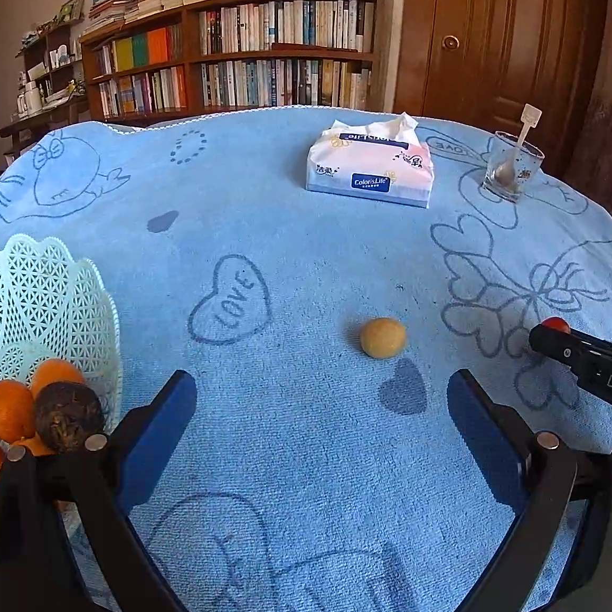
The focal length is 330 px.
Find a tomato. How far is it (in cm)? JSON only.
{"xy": [556, 322], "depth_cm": 18.2}
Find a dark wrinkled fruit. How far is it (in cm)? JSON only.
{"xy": [68, 416], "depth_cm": 10.8}
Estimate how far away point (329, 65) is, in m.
1.020
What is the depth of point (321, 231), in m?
0.279
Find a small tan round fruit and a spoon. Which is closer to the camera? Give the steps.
Small tan round fruit: pixel (382, 338), depth: about 18.7 cm
Spoon: pixel (511, 171), depth: about 33.2 cm
Depths: 18.7 < 33.2
Closer: small tan round fruit
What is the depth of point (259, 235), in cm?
27.0
